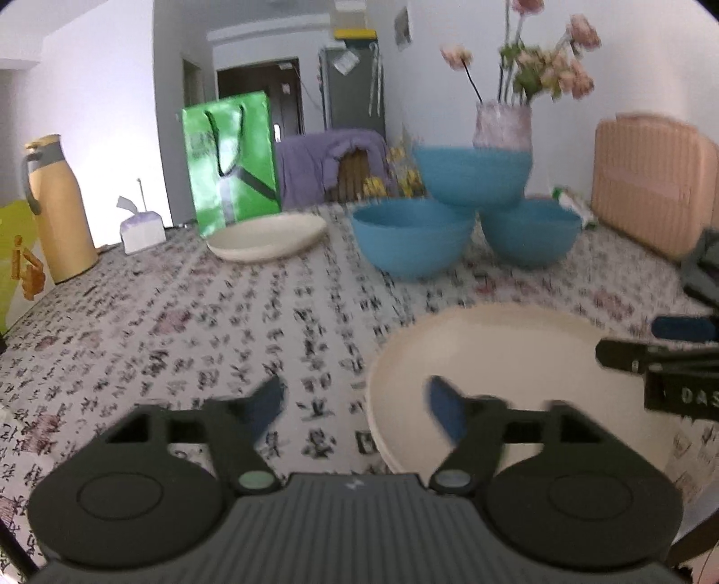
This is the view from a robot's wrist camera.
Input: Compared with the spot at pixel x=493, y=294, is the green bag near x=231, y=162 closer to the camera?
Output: nope
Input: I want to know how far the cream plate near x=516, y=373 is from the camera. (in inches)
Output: 8.6 in or so.
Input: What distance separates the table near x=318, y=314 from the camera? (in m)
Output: 0.355 m.
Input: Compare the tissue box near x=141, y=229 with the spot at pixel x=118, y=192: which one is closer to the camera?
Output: I'd say the tissue box near x=141, y=229.
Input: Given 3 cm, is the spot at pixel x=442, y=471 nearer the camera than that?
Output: nope
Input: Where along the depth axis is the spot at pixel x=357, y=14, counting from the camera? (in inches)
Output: About 116.2 in.
